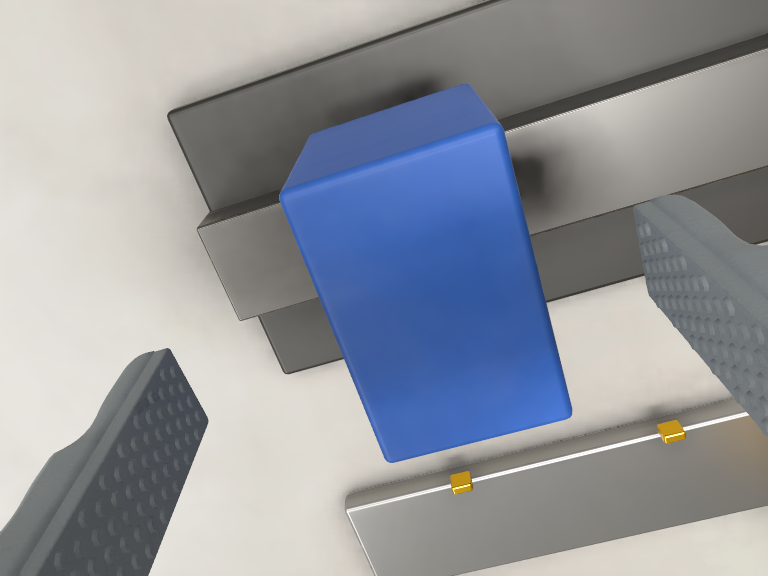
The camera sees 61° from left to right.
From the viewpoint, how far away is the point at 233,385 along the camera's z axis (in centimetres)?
25.1

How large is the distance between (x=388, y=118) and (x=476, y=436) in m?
0.08

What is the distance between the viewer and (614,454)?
0.25 m

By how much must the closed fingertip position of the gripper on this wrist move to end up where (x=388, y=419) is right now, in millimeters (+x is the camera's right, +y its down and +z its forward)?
(-4, 22, 2)

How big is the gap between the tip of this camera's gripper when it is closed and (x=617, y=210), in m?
0.09

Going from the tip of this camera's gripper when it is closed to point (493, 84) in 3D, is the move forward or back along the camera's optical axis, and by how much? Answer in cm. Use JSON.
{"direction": "forward", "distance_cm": 5.0}

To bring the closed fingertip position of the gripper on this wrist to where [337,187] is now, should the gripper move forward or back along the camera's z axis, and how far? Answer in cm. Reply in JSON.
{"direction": "back", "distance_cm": 2.1}

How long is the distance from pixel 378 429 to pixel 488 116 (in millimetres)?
72

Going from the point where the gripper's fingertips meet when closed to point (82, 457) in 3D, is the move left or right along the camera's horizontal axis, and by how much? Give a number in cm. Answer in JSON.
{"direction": "left", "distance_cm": 5.7}

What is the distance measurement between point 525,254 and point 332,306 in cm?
4.1

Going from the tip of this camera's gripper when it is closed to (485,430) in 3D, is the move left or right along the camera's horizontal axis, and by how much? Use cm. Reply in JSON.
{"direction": "right", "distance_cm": 1.9}

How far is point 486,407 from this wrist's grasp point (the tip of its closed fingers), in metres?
0.03

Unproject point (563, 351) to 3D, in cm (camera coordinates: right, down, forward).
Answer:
(6.7, 2.4, 24.4)

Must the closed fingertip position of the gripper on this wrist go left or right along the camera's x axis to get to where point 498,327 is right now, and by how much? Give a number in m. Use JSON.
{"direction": "right", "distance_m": 0.020}

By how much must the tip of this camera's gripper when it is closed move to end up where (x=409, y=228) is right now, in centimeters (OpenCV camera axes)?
(0.0, -1.9, -1.7)

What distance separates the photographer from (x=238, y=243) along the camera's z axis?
20.1 centimetres

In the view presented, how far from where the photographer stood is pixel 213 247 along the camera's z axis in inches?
7.93

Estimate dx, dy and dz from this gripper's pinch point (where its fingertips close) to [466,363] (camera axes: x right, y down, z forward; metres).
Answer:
(0.013, 0.009, -0.005)

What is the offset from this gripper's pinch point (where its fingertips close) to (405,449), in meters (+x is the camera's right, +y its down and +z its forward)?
(0.000, 0.030, 0.005)

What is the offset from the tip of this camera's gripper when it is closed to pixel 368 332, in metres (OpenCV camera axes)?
(-0.008, 0.002, -0.008)
